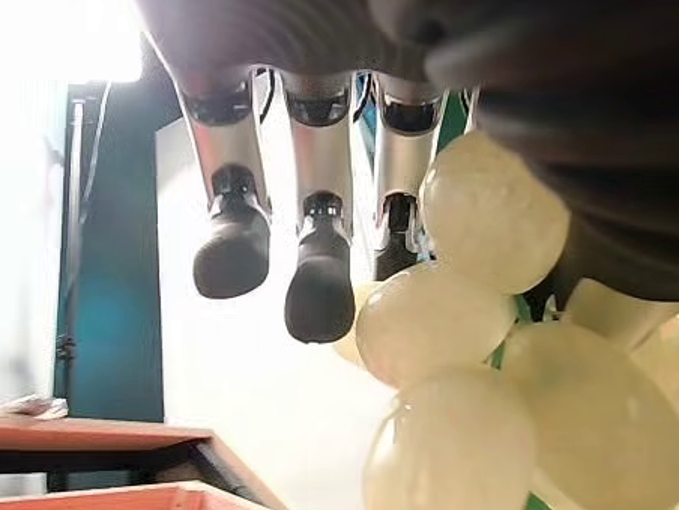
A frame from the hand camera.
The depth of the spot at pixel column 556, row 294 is 7.6 cm.
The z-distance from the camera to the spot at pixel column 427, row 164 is 14.9 cm.
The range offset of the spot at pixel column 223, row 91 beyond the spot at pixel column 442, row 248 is 2.7 cm.
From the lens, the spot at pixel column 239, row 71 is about 10.2 cm away.
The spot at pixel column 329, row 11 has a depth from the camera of 7.8 cm.
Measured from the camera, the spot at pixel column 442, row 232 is 7.8 cm away.
